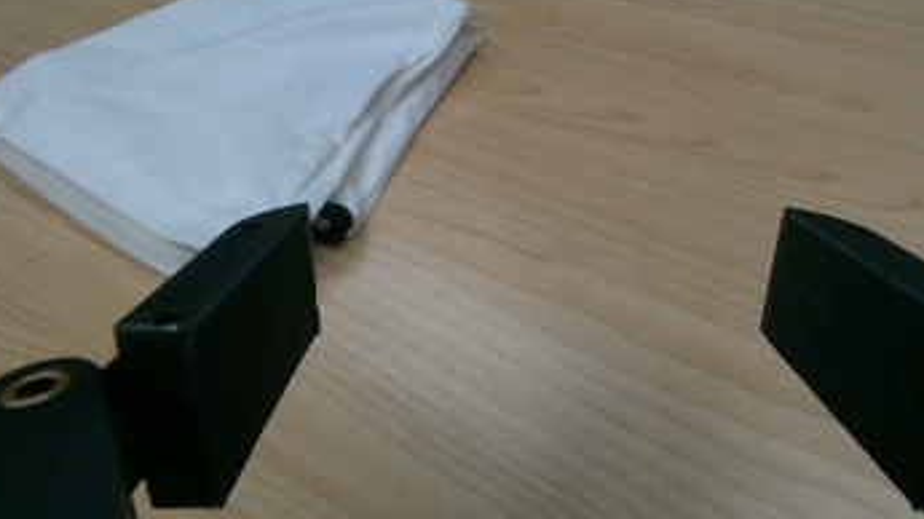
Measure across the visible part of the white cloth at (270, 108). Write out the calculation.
Actual size ≈ 20.3 cm
Endpoints: (54, 200), (478, 21)
Apparent size = √((478 - 54)² + (200 - 21)²) = 460 px
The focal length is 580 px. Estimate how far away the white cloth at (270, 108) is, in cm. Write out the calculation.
Distance = focal length · actual size / apparent size = 580 · 20.3 / 460 = 25.6 cm
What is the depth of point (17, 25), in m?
0.34
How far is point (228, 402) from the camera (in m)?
0.07
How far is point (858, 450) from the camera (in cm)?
16.5
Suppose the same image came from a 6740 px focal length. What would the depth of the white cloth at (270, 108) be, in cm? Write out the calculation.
Distance = focal length · actual size / apparent size = 6740 · 20.3 / 460 = 297.4 cm
